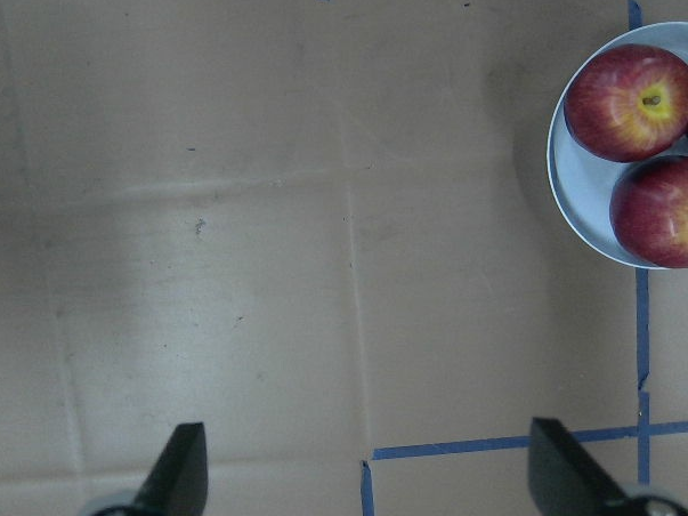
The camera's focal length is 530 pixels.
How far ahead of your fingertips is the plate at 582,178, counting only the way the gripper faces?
26.0 cm or so.
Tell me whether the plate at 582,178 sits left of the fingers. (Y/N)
N.
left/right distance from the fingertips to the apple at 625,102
Roughly 17.9 cm right.
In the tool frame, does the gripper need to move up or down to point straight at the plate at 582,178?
Move up.
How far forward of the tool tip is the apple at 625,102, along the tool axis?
Close to 19.5 cm.
